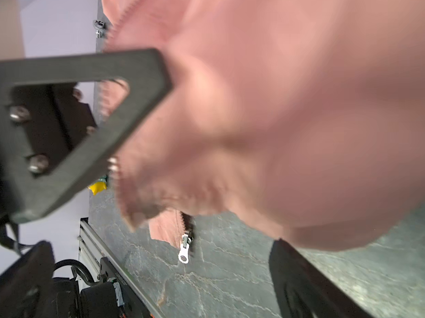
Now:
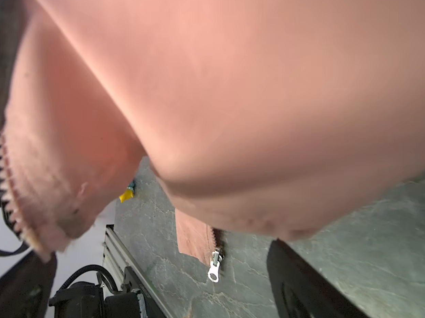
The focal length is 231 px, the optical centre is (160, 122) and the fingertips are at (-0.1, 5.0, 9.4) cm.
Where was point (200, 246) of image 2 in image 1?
[171, 231]
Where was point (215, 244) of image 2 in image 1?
[184, 227]
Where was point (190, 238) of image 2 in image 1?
[161, 224]
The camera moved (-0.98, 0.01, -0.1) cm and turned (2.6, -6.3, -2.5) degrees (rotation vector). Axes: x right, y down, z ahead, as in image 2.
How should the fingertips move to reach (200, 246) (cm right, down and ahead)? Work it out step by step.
Match in image 1: (171, 231)
Lens distortion: small
Corrected for the turn = (171, 231) rotated by (-2.6, 6.3, 2.5) degrees = (192, 246)
Parallax in x = 192 - 200 = -8 px, too small to triangulate
Estimated depth ≈ 27.1 cm
Right of the camera ≈ 4.7 cm
Down from the camera ≈ 13.7 cm
Offset = (right, down, depth) - fingertips = (4.7, 13.7, 27.1) - (-0.1, 5.0, 9.4) = (4.8, 8.7, 17.7) cm
Between the fingers? no
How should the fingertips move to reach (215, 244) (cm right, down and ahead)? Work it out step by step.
Match in image 1: (184, 227)
Lens distortion: small
Corrected for the turn = (184, 227) rotated by (-2.6, 6.3, 2.5) degrees = (206, 243)
Parallax in x = 206 - 215 = -9 px, too small to triangulate
Estimated depth ≈ 25.3 cm
Right of the camera ≈ 6.0 cm
Down from the camera ≈ 12.5 cm
Offset = (right, down, depth) - fingertips = (6.0, 12.5, 25.3) - (-0.1, 5.0, 9.4) = (6.1, 7.5, 15.9) cm
Between the fingers? no
